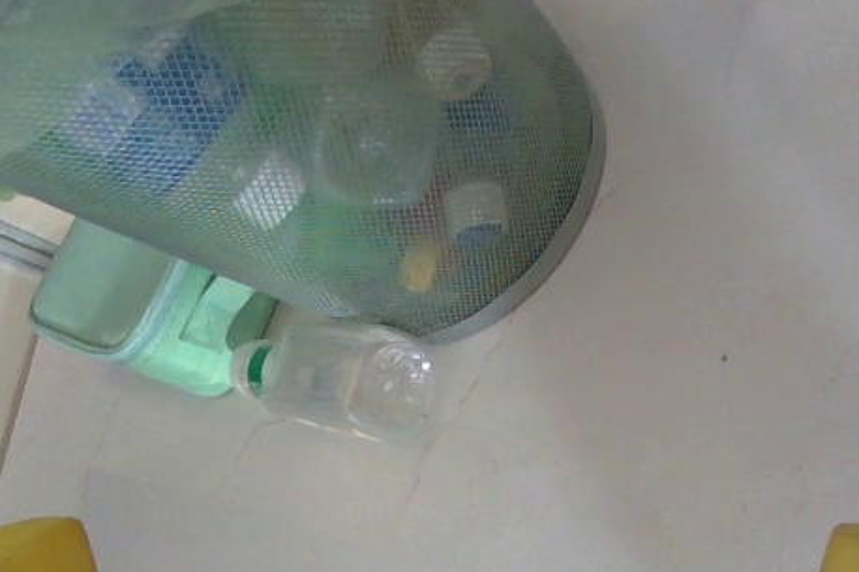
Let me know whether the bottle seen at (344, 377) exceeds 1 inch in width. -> Yes
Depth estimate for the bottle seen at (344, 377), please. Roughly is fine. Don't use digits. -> Fifteen inches
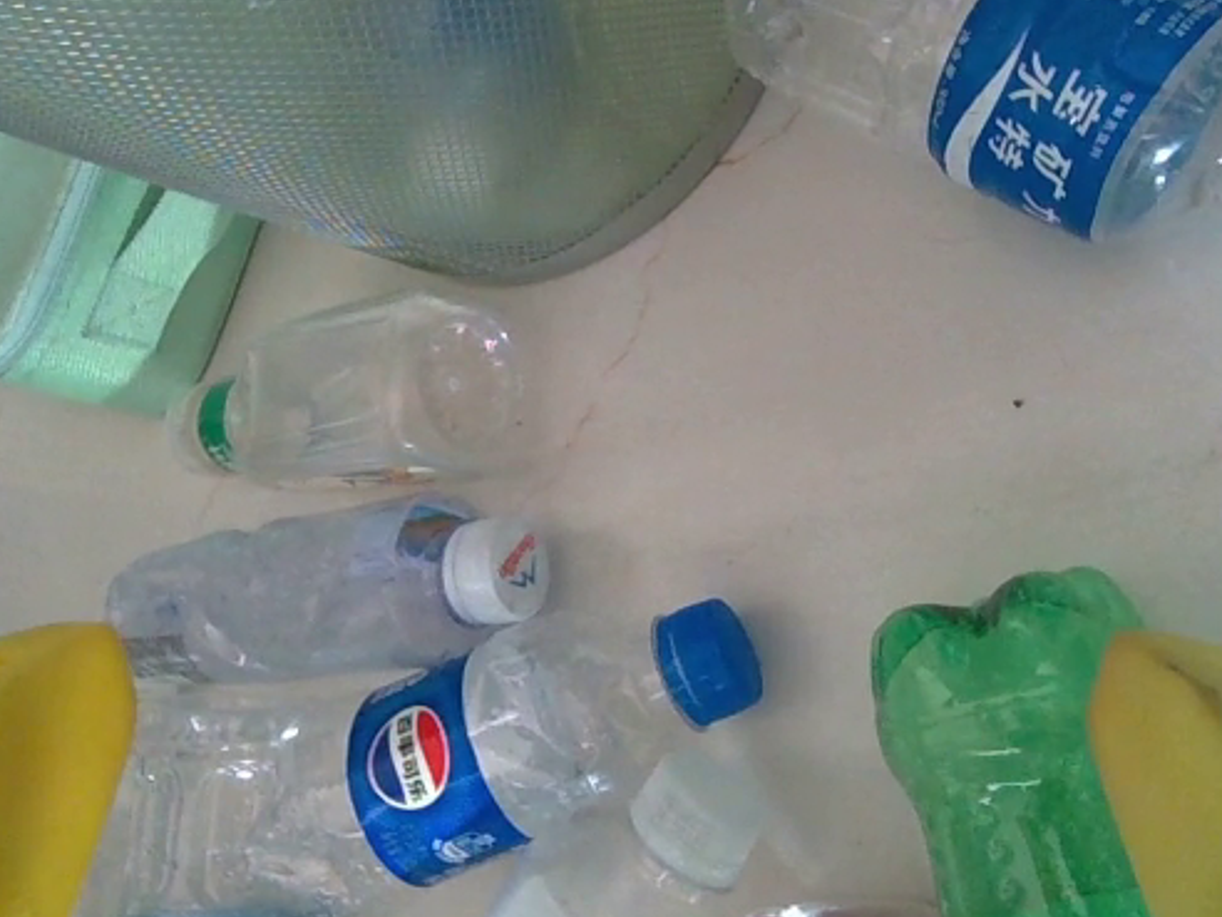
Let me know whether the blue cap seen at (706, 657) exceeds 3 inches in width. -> No
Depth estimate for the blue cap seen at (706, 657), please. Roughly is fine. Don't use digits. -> Ten inches
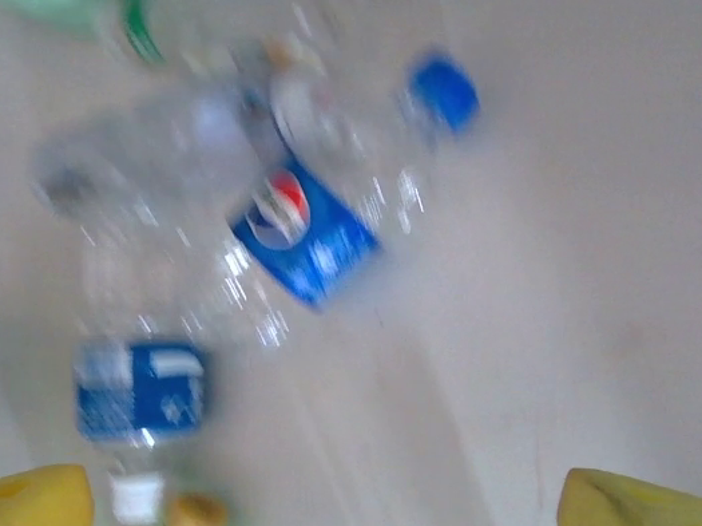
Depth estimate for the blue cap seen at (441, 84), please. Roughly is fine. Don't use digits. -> Eight inches
